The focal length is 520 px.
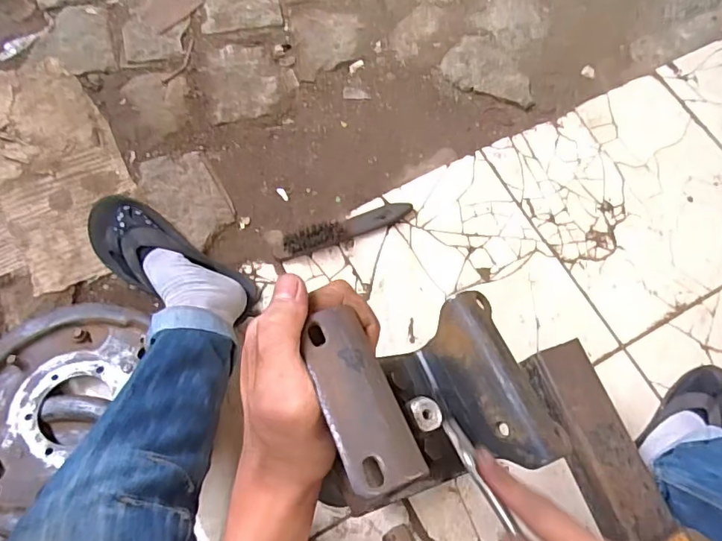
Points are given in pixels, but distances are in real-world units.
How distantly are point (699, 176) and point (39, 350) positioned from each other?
3.605 ft

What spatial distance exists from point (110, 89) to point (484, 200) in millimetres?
669

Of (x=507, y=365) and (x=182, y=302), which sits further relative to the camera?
(x=182, y=302)

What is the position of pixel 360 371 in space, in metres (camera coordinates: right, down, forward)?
(0.000, 0.043, 0.222)

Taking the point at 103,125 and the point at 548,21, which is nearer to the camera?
the point at 103,125

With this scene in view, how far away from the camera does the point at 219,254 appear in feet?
2.708

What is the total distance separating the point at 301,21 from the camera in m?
0.962

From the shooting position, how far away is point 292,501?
23.8 centimetres

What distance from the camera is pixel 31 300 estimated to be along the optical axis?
752 millimetres

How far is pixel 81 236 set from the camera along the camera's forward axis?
31.26 inches

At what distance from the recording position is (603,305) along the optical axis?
2.721 feet

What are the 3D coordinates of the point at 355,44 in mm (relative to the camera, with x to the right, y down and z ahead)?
(-10, -419, 962)

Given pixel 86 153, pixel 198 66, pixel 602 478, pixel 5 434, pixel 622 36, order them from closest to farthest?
pixel 602 478 < pixel 5 434 < pixel 86 153 < pixel 198 66 < pixel 622 36

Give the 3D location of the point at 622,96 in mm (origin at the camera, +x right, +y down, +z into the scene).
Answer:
(487, -325, 970)

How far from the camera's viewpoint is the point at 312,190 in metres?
0.869

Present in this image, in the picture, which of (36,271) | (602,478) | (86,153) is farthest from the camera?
(86,153)

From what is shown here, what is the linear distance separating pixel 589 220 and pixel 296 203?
49.6 cm

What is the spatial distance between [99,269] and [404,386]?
636mm

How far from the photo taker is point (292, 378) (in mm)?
214

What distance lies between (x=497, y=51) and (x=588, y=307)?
0.492 m

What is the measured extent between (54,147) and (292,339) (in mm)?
801

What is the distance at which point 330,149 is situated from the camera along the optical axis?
35.47 inches

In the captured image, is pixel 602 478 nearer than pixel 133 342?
Yes
